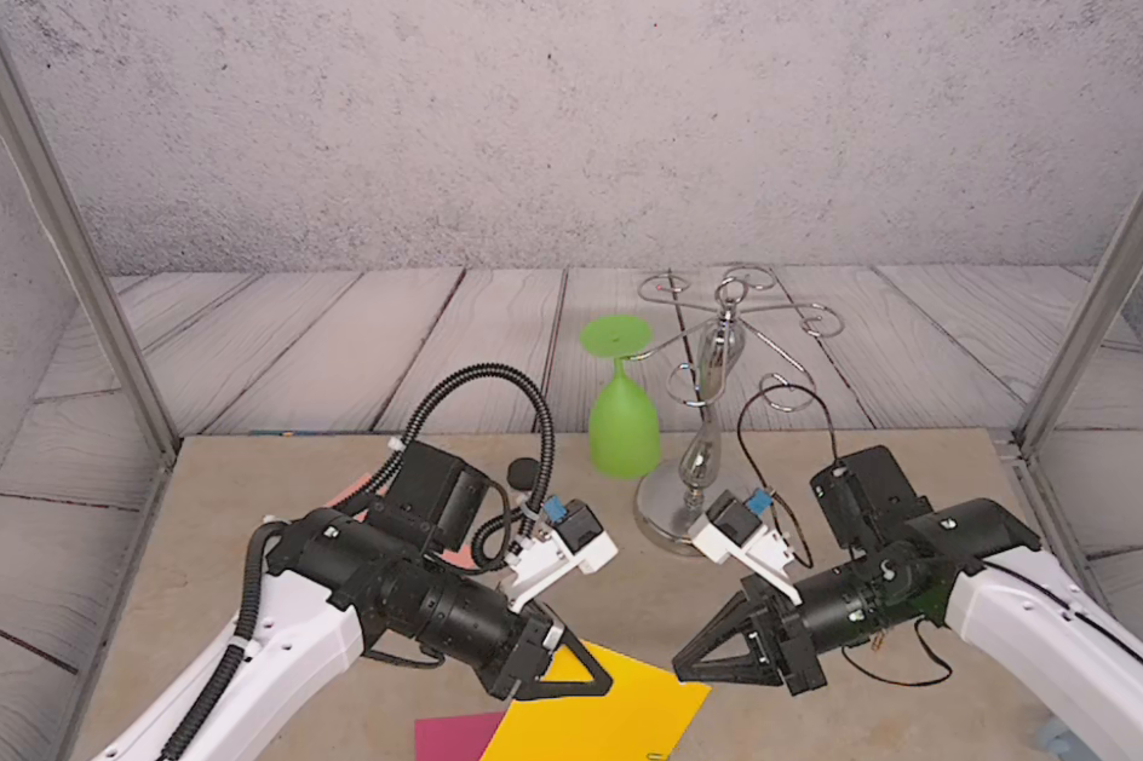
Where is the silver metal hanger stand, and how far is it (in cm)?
(745, 304), 92.5 cm
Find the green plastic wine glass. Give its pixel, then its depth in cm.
(624, 443), 101.6 cm
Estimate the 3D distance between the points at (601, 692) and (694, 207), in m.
0.593
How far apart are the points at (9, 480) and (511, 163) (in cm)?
60.8
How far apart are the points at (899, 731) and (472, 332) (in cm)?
67.5
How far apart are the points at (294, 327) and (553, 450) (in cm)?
61.3
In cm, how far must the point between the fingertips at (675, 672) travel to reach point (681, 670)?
0.8
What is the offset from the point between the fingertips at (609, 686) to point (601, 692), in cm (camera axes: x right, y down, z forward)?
-0.7, 0.3, -0.6
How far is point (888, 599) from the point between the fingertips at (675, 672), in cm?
17.2
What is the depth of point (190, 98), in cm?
92.7
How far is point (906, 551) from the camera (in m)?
0.600
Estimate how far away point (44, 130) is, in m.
0.941
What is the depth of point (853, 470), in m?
0.669
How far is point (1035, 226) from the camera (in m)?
1.037
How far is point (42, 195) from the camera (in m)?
0.968
